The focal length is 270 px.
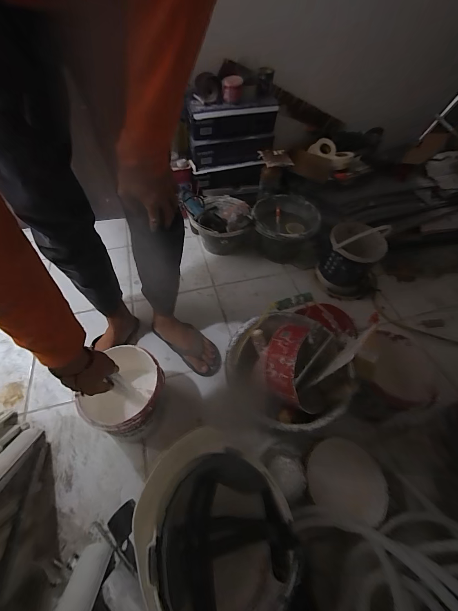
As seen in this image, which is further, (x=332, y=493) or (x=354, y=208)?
(x=354, y=208)

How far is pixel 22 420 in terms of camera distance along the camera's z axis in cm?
72.6

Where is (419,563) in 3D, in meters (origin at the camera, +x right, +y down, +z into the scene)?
(0.304, 0.407, 0.487)

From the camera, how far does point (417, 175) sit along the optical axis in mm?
1087

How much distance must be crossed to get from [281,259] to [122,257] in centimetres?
68.3

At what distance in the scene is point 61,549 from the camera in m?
0.596

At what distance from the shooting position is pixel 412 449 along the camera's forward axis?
75.5 centimetres

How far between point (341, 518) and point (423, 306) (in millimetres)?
814

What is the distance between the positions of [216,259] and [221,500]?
77.6 cm

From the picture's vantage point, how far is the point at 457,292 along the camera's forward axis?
3.753 ft

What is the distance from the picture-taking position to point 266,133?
1.044 meters

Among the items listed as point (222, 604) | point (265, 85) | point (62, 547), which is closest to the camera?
point (222, 604)

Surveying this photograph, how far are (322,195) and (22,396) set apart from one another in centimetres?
133.6

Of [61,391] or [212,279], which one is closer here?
[61,391]

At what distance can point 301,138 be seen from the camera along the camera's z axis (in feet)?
3.767

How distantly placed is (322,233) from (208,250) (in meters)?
0.458

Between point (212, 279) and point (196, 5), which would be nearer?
point (196, 5)

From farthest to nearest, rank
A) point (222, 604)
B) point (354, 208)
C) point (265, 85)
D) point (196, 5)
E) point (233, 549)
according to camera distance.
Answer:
point (354, 208), point (265, 85), point (233, 549), point (222, 604), point (196, 5)

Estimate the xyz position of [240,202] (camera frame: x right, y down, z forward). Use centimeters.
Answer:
(4.7, -43.6, 108.7)

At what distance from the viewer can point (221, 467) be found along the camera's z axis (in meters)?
0.507

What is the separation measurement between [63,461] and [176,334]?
0.409 meters

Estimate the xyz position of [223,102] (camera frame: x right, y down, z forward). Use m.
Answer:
(-0.021, -0.758, 0.934)

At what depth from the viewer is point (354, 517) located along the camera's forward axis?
0.614 meters
